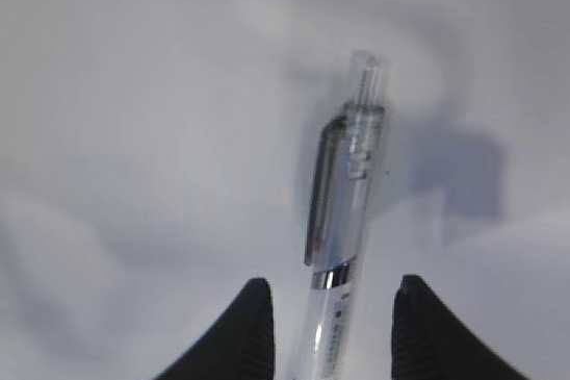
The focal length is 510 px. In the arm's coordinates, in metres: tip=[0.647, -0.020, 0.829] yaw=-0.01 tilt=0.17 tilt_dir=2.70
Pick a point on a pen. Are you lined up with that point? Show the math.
Pen: pixel (339, 267)
Going straight down, the gripper lands at: (340, 249)
Offset right in the picture ~ 0.000 m
Offset up in the picture ~ -0.006 m
Picture right, in the arm's axes = (cos(yaw), sin(yaw)) = (cos(-0.01), sin(-0.01)) = (1.000, -0.010)
Picture up, in the arm's axes = (-sin(yaw), cos(yaw)) = (0.010, 1.000)
Move = offset right * picture right + offset up * picture up = 0.000 * (1.000, -0.010) + (-0.006) * (0.010, 1.000) = (0.000, -0.006) m
Goal = tip + move = (0.647, -0.020) + (0.000, -0.006) = (0.647, -0.026) m
Length of the move = sqrt(0.000**2 + (-0.006)**2) = 0.006 m
Lined up (within 0.02 m)? 0.006 < 0.02, so yes
